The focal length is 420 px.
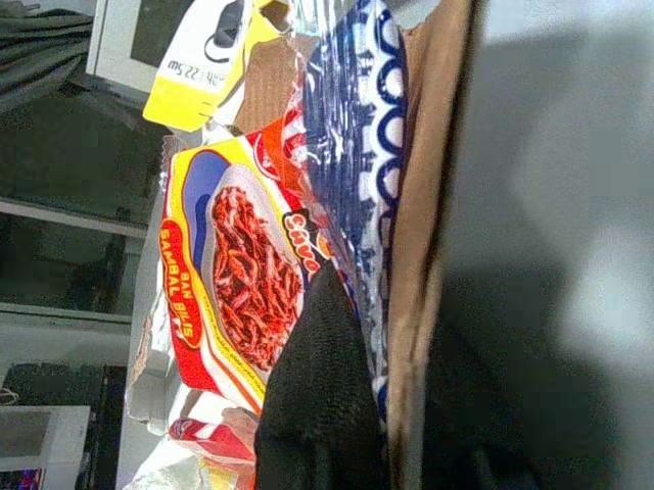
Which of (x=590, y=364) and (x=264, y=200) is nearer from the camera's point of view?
(x=590, y=364)

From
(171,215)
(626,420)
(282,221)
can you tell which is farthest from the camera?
(171,215)

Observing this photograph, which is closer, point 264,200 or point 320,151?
point 320,151

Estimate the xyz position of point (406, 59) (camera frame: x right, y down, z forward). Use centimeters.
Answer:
(1.2, -2.7, 6.2)

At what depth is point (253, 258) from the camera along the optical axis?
13.7 cm

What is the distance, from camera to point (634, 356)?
0.065 meters

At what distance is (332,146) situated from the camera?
7.0 cm

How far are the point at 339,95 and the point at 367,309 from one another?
0.114 ft

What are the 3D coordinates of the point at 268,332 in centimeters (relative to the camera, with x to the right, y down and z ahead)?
(-2.0, 3.0, 14.0)

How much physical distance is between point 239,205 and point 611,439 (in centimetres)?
10.8

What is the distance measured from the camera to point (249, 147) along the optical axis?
4.79 inches

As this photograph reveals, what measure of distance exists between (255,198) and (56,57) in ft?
3.918

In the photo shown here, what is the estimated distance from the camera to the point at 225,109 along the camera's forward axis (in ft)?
0.761

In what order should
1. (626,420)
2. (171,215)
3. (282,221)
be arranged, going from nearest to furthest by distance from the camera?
(626,420) → (282,221) → (171,215)

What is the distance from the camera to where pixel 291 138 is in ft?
0.333

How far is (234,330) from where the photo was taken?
0.491 feet

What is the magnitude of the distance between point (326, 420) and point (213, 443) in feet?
0.382

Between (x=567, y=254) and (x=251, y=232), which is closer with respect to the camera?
(x=567, y=254)

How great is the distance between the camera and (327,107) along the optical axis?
7.1 centimetres

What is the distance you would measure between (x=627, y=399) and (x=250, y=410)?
116mm

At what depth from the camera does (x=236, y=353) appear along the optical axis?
15.0cm

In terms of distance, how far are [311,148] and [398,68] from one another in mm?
21

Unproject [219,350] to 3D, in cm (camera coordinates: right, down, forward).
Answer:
(-4.0, 4.0, 15.3)
